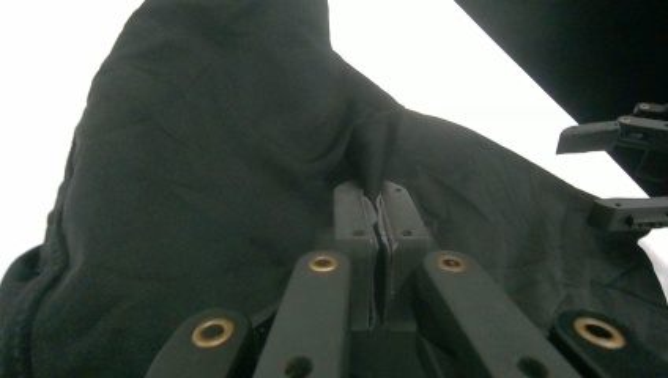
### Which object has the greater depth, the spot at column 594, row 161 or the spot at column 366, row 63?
The spot at column 594, row 161, I'd say.

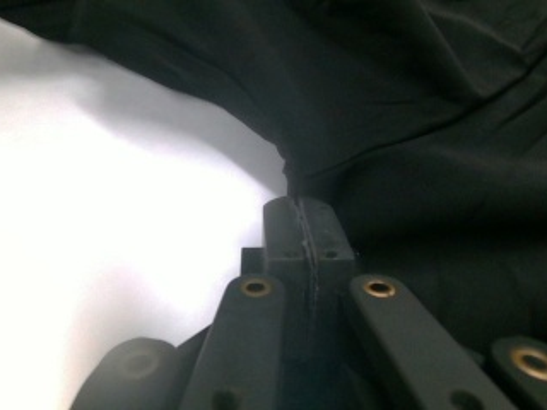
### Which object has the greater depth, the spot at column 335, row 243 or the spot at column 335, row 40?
The spot at column 335, row 40, I'd say.

